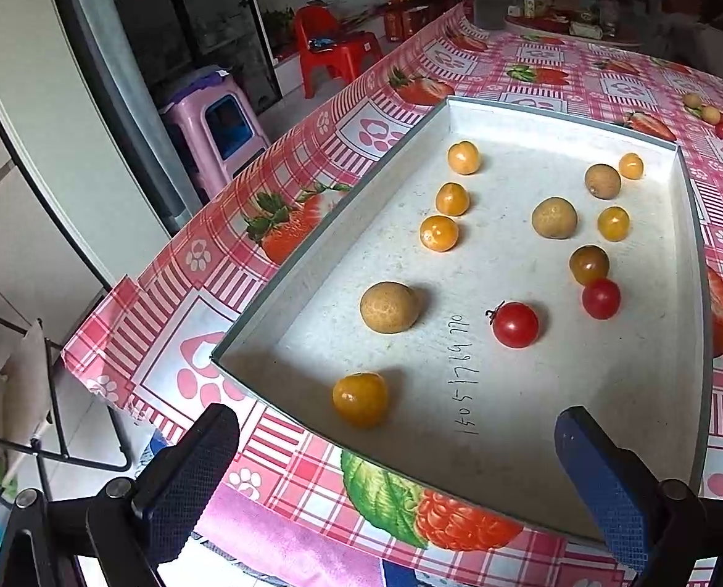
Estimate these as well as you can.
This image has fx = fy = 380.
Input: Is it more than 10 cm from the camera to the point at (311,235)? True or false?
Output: true
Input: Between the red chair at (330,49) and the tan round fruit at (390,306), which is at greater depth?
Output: the red chair
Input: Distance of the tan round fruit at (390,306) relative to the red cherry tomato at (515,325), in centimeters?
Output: 5.8 cm
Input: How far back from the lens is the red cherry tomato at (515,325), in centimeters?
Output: 16.1 cm
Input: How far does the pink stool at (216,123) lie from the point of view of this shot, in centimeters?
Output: 126.6 cm
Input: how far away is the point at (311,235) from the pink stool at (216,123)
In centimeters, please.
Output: 133.1 cm
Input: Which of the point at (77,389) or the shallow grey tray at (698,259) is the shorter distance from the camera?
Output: the shallow grey tray at (698,259)
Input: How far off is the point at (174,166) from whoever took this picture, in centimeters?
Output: 112.6 cm
